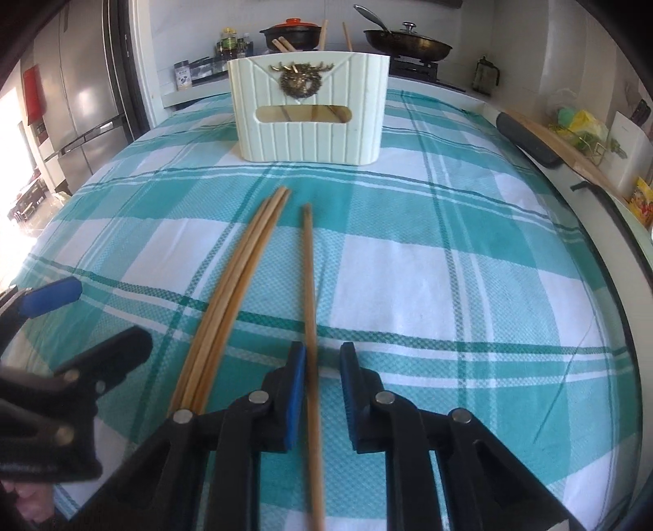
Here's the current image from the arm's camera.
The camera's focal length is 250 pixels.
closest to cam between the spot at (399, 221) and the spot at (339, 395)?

spot at (339, 395)

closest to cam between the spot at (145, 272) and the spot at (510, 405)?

spot at (510, 405)

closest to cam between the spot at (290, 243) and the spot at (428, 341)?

spot at (428, 341)

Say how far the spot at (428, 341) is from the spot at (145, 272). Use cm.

20.4

